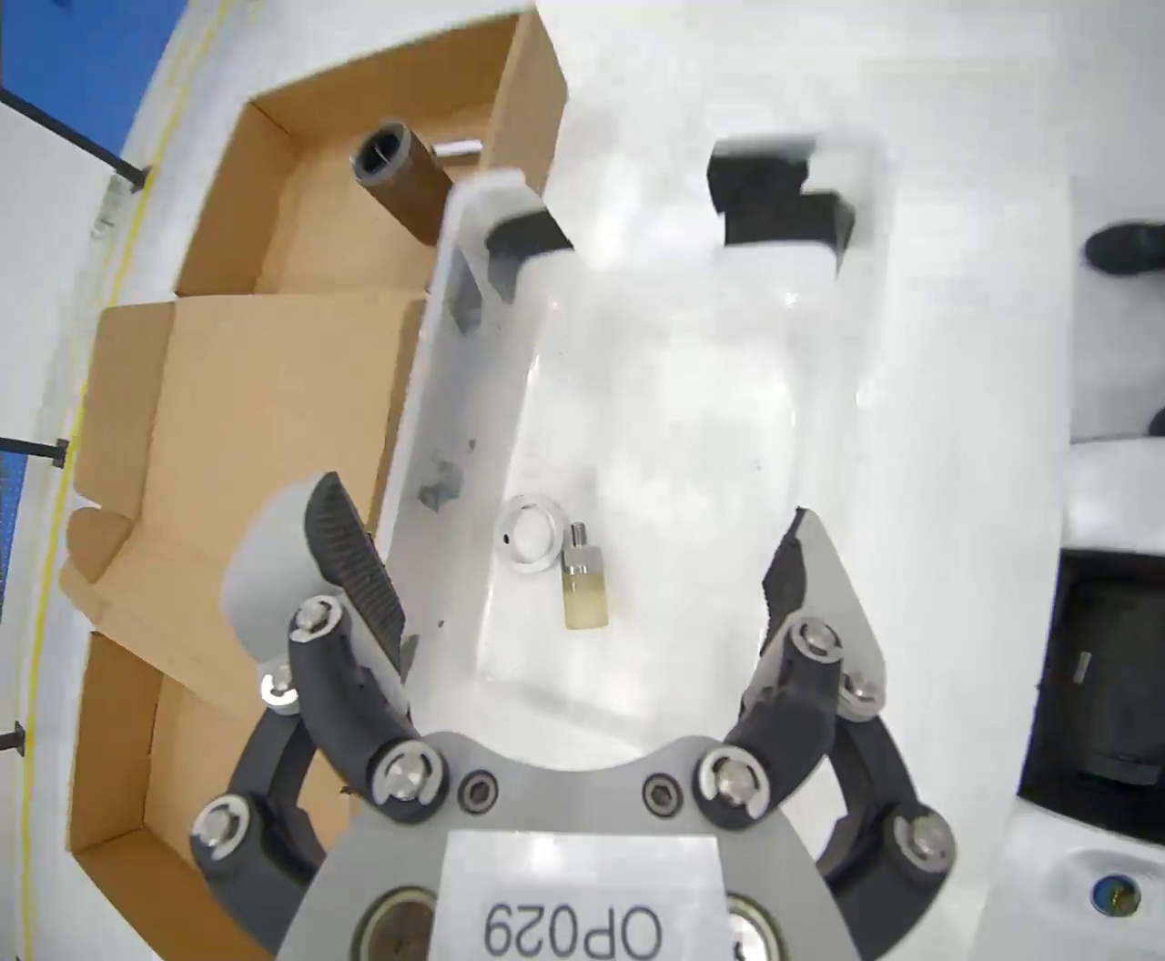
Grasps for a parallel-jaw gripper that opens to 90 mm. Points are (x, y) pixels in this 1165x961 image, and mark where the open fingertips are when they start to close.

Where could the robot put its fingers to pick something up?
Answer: [[552, 579], [624, 570]]

